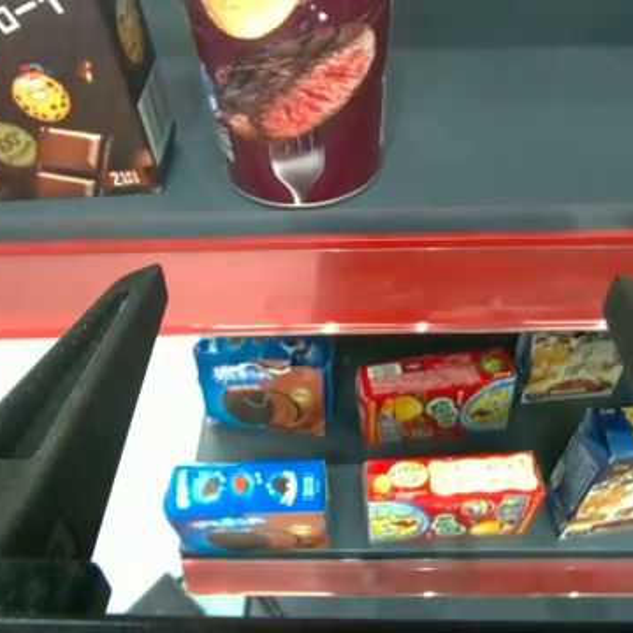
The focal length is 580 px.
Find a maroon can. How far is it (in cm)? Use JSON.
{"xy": [291, 51], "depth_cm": 18.2}
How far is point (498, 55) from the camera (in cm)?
29.6
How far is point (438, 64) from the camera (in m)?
0.29
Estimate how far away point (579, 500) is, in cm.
48.2
